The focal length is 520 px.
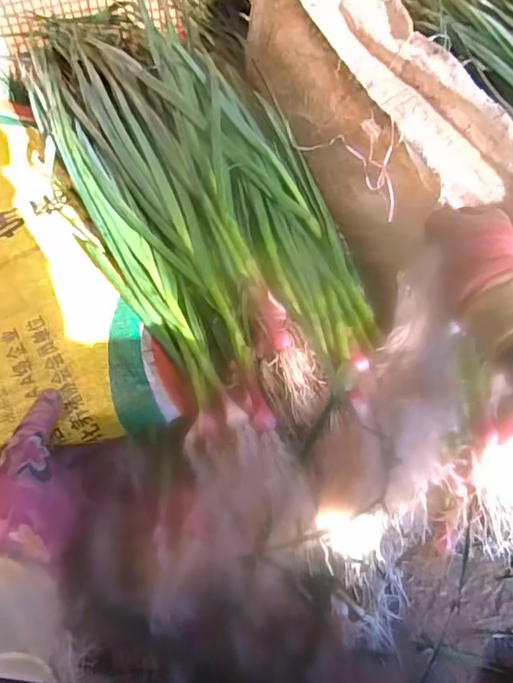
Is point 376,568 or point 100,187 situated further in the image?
point 376,568

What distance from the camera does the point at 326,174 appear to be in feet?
1.70

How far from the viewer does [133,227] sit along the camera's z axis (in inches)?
17.84

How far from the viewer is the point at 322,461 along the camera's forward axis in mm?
379

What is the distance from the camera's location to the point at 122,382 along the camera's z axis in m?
0.42

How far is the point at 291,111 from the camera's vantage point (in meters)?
0.57

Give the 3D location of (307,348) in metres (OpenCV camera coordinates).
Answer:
(0.039, 0.006, 0.384)

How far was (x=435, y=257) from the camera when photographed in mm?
398

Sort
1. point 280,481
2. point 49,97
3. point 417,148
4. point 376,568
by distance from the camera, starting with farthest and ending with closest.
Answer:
1. point 376,568
2. point 49,97
3. point 417,148
4. point 280,481

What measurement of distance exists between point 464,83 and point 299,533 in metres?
0.41

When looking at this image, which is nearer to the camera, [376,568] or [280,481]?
[280,481]

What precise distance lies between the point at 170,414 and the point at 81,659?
210 millimetres

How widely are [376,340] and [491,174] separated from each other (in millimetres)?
183

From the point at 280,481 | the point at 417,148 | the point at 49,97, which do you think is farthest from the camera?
the point at 49,97

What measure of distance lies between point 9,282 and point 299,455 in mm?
319

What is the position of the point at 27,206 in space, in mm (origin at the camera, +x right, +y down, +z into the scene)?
(-237, -140, 551)

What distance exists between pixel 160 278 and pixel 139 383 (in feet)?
0.30

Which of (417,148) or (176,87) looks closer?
(417,148)

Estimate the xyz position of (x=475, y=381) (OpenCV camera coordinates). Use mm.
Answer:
(192, 36, 441)

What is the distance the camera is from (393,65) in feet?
1.69

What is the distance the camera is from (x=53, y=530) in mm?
368

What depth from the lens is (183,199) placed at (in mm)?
455
